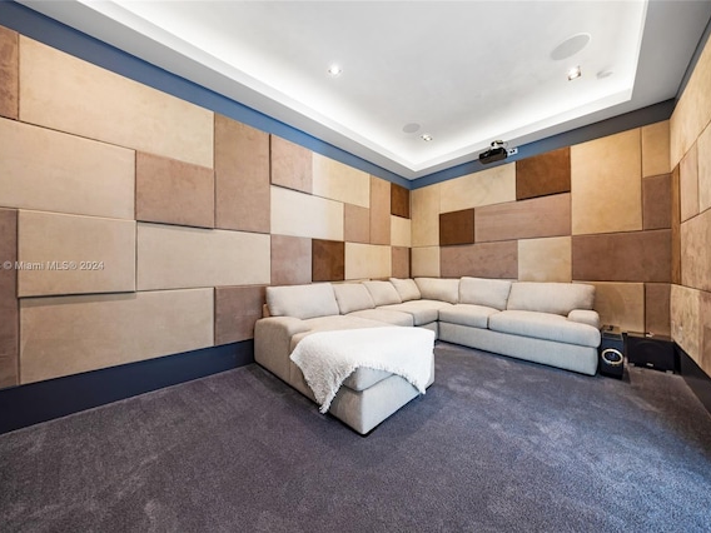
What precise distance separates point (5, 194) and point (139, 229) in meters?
0.73

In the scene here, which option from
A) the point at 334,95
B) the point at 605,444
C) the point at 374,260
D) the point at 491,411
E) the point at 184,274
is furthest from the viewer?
the point at 374,260

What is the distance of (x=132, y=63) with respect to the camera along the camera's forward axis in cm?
219

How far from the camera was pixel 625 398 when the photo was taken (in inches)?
89.7

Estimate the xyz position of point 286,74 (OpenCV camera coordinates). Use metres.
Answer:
(-0.75, -2.04, 2.80)

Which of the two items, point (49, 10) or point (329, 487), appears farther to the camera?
point (49, 10)

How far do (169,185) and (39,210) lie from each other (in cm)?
85

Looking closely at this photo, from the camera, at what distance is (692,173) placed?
2.37 m

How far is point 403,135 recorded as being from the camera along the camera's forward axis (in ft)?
13.9

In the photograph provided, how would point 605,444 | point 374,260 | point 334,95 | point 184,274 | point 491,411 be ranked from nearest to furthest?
1. point 605,444
2. point 491,411
3. point 184,274
4. point 334,95
5. point 374,260

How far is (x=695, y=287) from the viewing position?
232 centimetres

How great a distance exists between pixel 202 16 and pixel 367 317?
3.26 meters

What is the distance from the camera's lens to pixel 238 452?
1558 millimetres

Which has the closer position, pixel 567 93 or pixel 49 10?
pixel 49 10

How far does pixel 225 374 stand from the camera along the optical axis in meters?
2.65

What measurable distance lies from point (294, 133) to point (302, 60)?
89 cm

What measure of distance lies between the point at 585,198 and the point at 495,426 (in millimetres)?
3273

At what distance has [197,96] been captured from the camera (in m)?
2.56

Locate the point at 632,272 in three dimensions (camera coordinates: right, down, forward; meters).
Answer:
(3.22, 0.07, 3.27)

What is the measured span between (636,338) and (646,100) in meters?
2.56

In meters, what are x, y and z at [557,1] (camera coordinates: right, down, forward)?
(1.53, -2.02, 2.11)

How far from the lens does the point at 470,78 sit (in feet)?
9.65
